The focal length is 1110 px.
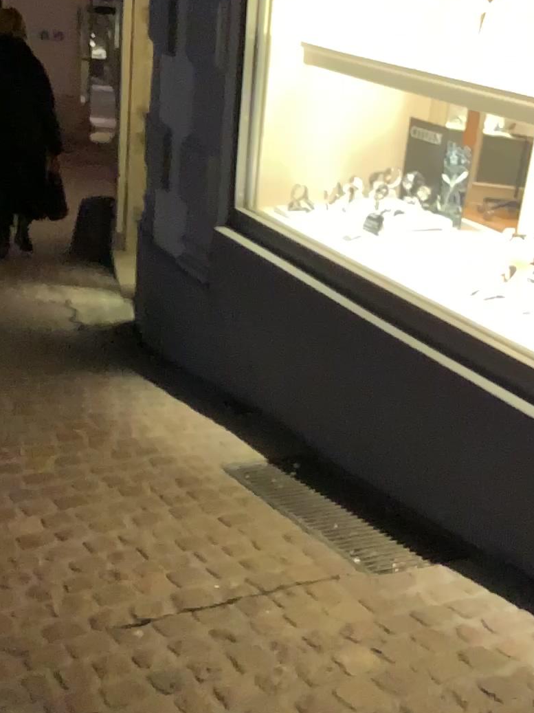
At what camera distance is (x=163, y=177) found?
4.77 metres

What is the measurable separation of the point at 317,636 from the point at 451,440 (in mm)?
800

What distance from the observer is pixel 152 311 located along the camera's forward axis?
193 inches

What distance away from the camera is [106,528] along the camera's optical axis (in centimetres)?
302

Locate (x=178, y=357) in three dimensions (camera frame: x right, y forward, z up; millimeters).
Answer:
(-374, 4648, -6)

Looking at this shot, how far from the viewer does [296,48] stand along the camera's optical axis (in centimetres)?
411

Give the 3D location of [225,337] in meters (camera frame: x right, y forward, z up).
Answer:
(-0.16, 4.25, 0.07)

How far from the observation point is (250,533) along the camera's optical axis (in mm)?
3019

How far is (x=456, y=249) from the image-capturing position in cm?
379

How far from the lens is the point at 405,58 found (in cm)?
365

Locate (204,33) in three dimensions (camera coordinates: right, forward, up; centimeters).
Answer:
(-24, 426, 123)

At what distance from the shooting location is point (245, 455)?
3.64m

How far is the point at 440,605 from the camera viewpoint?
2639mm

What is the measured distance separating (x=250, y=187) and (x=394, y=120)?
68 cm
